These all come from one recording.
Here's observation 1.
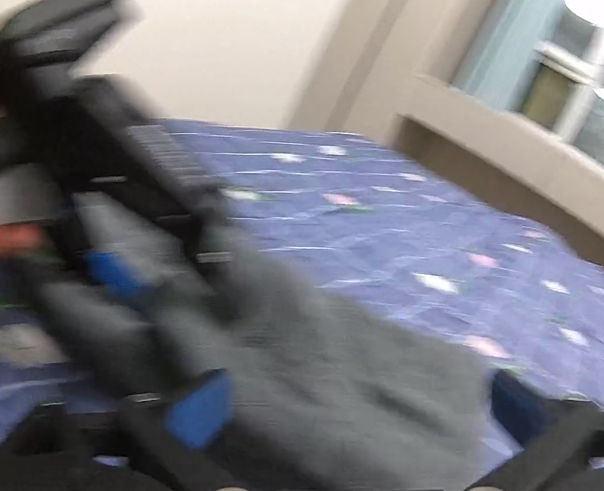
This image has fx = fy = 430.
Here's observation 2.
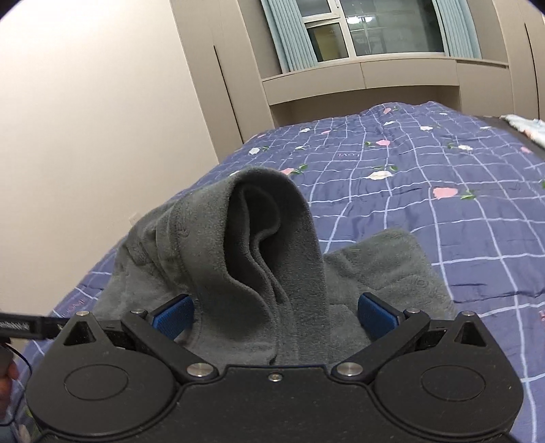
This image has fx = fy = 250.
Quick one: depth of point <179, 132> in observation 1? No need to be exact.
That's 0.68 m.

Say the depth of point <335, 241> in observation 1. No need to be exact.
It's roughly 0.55 m from the lens.

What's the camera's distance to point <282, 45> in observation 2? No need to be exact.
Depth: 1.73 m.

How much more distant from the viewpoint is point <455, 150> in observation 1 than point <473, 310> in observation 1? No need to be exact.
Around 1.44 m deeper.

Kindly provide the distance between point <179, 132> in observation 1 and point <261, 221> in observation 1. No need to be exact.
They're about 0.28 m apart.

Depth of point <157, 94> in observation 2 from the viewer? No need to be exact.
About 1.39 m from the camera.

